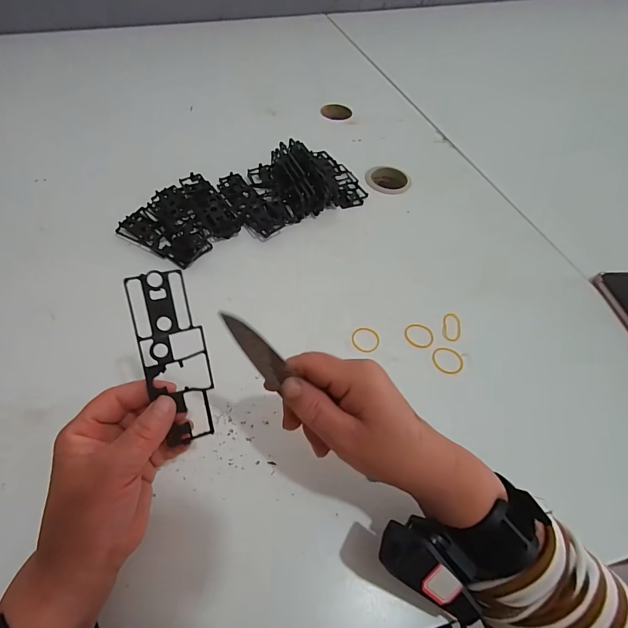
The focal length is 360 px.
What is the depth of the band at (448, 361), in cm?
37.1
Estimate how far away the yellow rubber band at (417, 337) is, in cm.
38.6
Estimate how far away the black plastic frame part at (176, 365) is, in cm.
24.8
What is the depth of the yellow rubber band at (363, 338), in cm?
38.4
